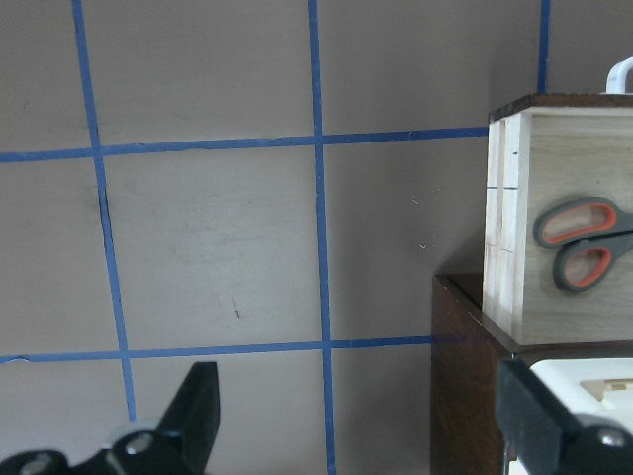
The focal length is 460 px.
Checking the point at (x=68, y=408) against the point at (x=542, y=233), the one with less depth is the point at (x=542, y=233).
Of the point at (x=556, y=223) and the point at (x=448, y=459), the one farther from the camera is the point at (x=448, y=459).
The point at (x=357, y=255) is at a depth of 52 cm.
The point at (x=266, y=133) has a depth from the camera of 50 cm.
